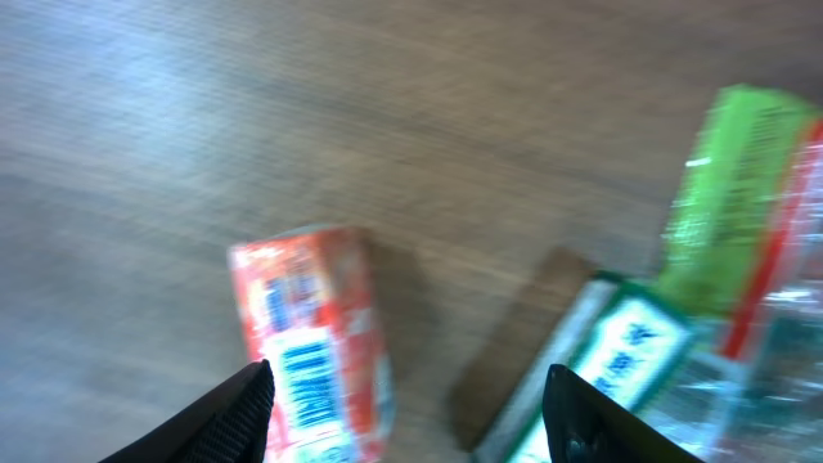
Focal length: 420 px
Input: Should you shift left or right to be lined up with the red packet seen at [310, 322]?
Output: left
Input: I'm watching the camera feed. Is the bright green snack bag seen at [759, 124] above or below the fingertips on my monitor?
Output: above
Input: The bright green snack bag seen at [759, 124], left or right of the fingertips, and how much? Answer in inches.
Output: right by 5.2 inches
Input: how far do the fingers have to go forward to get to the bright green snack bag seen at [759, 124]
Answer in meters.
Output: approximately 0.087 meters
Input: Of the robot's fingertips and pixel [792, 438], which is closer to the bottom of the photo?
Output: pixel [792, 438]
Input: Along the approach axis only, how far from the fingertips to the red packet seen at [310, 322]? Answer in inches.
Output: approximately 0.8 inches
